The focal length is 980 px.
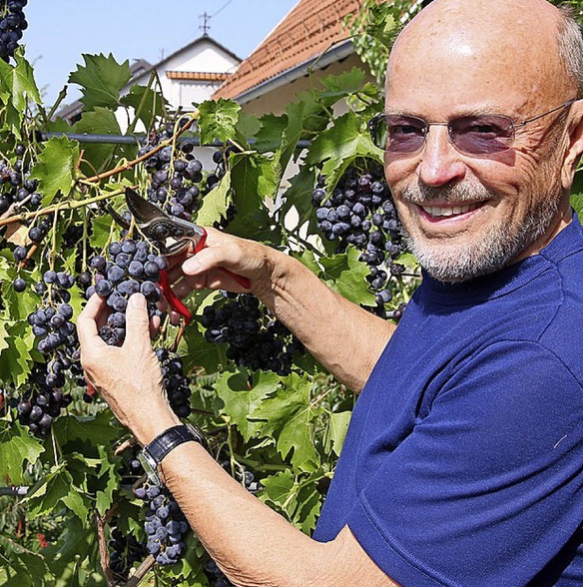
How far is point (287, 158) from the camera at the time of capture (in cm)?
307

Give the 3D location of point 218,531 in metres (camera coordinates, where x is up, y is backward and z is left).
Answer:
(-0.49, -2.01, 0.15)

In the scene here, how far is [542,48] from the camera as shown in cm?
197

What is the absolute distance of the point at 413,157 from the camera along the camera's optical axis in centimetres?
212

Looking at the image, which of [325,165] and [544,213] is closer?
[544,213]

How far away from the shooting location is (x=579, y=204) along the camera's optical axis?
3.15m

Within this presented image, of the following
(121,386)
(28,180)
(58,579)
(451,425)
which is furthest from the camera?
(58,579)

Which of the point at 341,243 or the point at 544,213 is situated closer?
the point at 544,213

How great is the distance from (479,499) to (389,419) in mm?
361

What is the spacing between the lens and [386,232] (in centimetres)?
303

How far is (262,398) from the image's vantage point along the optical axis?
2.96 meters

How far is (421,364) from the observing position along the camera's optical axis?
2.05 m

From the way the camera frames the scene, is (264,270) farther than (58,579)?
No

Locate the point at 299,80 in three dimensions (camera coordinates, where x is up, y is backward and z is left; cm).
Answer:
(241, -1112, -10)

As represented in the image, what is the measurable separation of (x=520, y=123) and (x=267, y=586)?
106 centimetres

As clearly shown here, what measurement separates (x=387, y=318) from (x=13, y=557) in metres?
1.51

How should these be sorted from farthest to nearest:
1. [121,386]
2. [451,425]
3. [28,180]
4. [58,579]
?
[58,579] > [28,180] > [121,386] > [451,425]

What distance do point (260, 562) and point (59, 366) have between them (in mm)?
857

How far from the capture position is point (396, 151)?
217 centimetres

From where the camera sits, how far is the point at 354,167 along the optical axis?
3.04 meters

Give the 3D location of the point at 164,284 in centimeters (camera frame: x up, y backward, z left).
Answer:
(2, -238, 31)

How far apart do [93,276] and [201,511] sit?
0.73 metres

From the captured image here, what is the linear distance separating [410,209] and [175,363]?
2.37 ft
